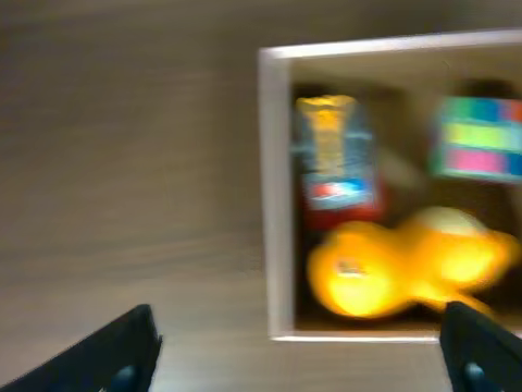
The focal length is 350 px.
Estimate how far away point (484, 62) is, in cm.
24.9
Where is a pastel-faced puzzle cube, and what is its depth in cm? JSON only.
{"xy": [484, 150], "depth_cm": 25.2}
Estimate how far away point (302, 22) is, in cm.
33.5
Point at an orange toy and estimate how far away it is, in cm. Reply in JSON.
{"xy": [383, 270], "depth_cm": 21.9}
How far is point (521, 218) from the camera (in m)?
0.278
